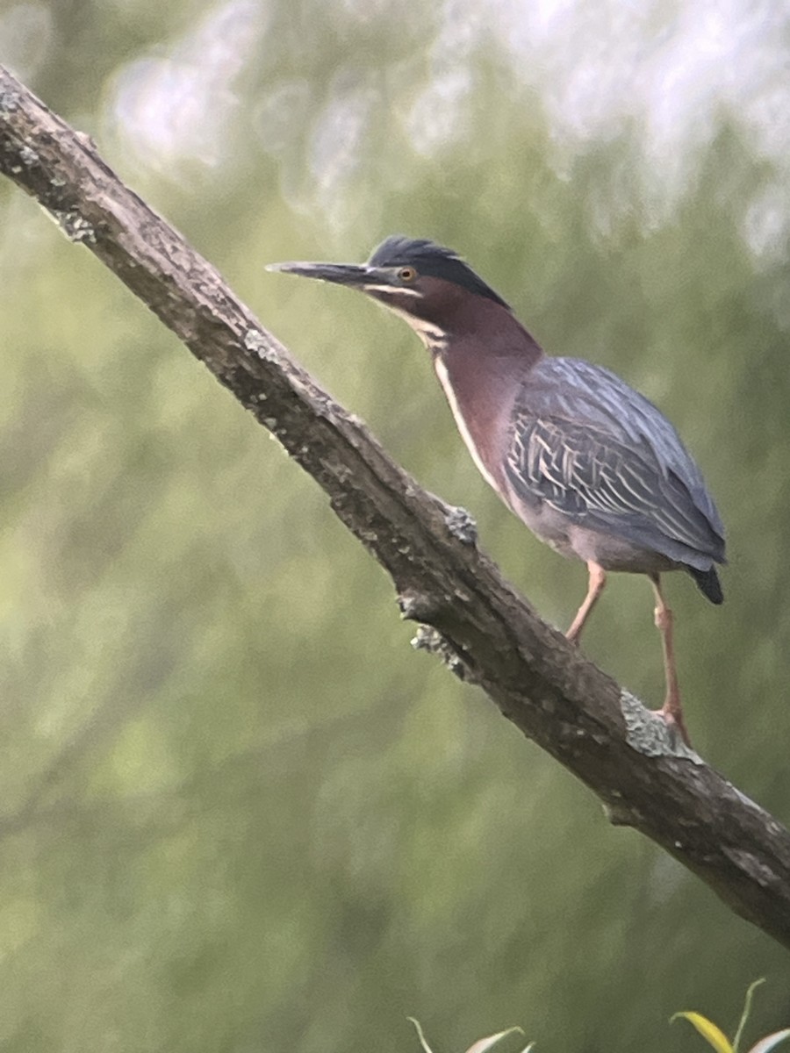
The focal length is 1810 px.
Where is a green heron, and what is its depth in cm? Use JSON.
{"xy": [552, 433], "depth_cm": 109.9}
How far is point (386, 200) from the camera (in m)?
1.186
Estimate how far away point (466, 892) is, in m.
1.179
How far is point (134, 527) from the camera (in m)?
1.150
